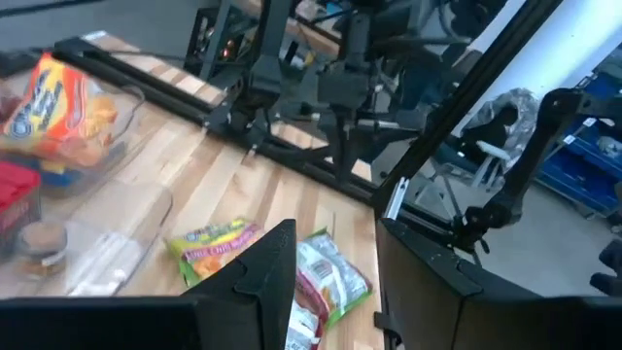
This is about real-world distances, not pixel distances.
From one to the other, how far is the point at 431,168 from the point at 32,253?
106.24 inches

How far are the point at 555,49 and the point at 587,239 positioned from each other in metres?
2.535

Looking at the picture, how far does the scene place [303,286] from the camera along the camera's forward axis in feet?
1.556

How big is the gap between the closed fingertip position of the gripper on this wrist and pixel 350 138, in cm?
28.6

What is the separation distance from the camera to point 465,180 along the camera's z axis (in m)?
2.388

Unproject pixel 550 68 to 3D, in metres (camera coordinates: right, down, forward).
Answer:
(2.556, -1.179, 3.352)

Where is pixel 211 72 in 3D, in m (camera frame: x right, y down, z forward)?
(-0.661, -0.688, 2.044)

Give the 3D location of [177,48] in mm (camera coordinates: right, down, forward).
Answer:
(-1164, -1116, 2686)

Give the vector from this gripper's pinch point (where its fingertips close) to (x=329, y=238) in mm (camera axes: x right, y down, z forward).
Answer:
(19, 85, 436)

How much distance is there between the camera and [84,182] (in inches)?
17.14

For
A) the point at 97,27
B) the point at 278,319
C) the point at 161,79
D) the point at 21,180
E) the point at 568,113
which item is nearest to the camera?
the point at 278,319

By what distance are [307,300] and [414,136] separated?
0.284 meters

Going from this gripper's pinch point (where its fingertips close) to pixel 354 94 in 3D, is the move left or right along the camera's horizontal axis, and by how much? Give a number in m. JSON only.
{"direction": "right", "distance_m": 0.034}

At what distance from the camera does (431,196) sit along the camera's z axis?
8.830ft

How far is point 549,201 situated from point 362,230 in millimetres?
5102

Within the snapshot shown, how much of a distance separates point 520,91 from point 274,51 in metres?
2.569

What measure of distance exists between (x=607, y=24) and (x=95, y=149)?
4.495m

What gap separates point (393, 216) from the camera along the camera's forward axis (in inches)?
26.48

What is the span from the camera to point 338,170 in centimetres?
40.3

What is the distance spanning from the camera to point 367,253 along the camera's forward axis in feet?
2.037

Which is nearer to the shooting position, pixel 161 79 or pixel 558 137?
pixel 558 137

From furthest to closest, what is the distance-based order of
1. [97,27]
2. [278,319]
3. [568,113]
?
[97,27] → [568,113] → [278,319]

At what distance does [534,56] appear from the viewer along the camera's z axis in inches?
133.74

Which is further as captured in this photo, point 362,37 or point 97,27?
point 97,27

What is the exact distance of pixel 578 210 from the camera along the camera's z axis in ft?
15.592

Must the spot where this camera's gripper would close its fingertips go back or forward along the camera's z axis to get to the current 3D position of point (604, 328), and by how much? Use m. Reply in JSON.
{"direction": "back", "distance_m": 0.074}

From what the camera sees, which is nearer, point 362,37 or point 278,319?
point 278,319
